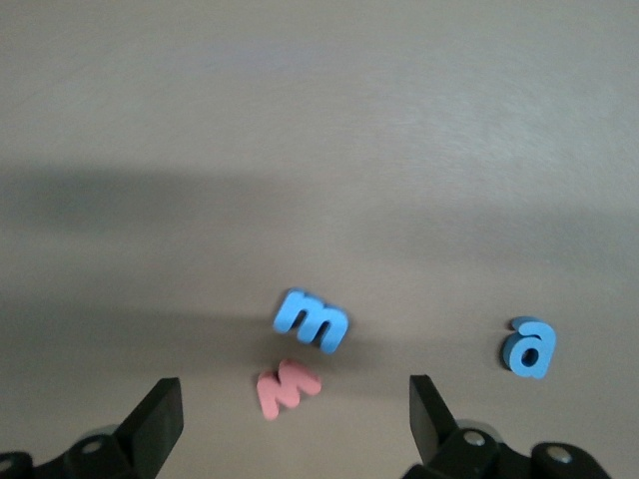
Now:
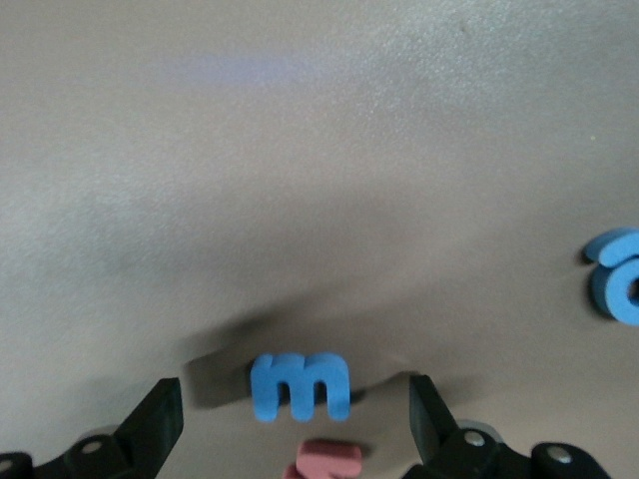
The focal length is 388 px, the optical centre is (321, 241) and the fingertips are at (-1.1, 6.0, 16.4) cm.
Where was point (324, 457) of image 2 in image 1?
[300, 372]
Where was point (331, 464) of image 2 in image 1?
[301, 380]
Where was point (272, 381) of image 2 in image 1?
[299, 307]
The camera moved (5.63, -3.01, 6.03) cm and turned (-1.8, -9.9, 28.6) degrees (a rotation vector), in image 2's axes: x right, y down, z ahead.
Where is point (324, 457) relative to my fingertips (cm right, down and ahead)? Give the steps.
Match in image 1: (300, 372)
Lens distortion: small
Without the rotation = (300, 372) rotated by (1.8, 9.9, -28.6) degrees = (428, 339)
Shift in y = 339 - 457 = -118 px
Pixels from centre = 339 - 241 = 98 px
Depth = (focal length * move down - pixels from centre * move ahead) / shift = (388 * (-3.01) - 98 * 6.03) / (-118) = (-1167.88 - 590.94) / (-118) = -1758.82 / (-118) = 14.9 cm
Right of the camera = (x - centre x) * depth / focal length = (324 - 321) * 14.9 / 388 = 0.1 cm
Down from the camera = (y - centre y) * depth / focal length = (457 - 241) * 14.9 / 388 = 8.3 cm
Offset = (right, down, depth) - fingertips = (0.1, 8.3, 14.9) - (-1.1, 6.0, 16.4) = (1.2, 2.3, -1.5) cm
Between the fingers? no
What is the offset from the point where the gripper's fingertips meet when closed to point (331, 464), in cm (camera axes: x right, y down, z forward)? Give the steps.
Match in image 1: (301, 380)
Lens distortion: small
Without the rotation = (301, 380) rotated by (1.8, 9.9, -28.6) degrees = (432, 346)
Shift in y = 346 - 464 = -118 px
Pixels from centre = 346 - 241 = 105 px
Depth = (focal length * move down - pixels from centre * move ahead) / shift = (388 * (-3.01) - 105 * 6.03) / (-118) = (-1167.88 - 633.15) / (-118) = -1801.03 / (-118) = 15.3 cm
Right of the camera = (x - centre x) * depth / focal length = (331 - 321) * 15.3 / 388 = 0.4 cm
Down from the camera = (y - centre y) * depth / focal length = (464 - 241) * 15.3 / 388 = 8.8 cm
Offset = (right, down, depth) - fingertips = (0.4, 8.8, 15.3) - (-1.1, 6.0, 16.4) = (1.5, 2.8, -1.1) cm
Between the fingers? no
